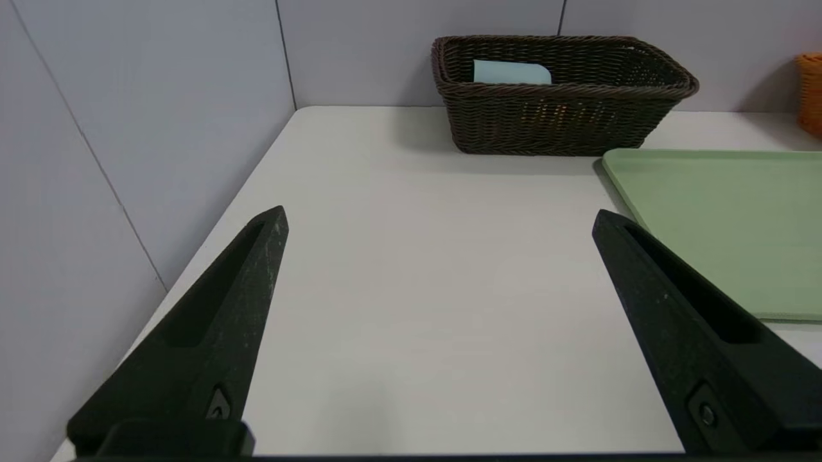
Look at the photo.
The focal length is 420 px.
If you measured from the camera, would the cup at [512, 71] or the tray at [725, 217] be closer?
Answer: The tray.
